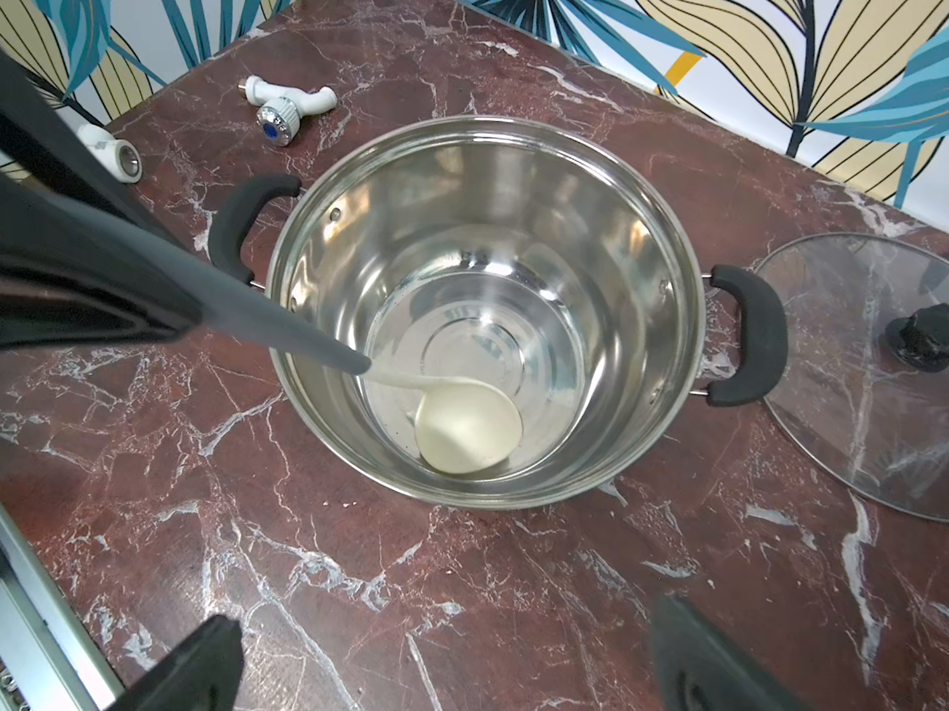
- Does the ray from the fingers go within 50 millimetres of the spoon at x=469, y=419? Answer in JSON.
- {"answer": false}
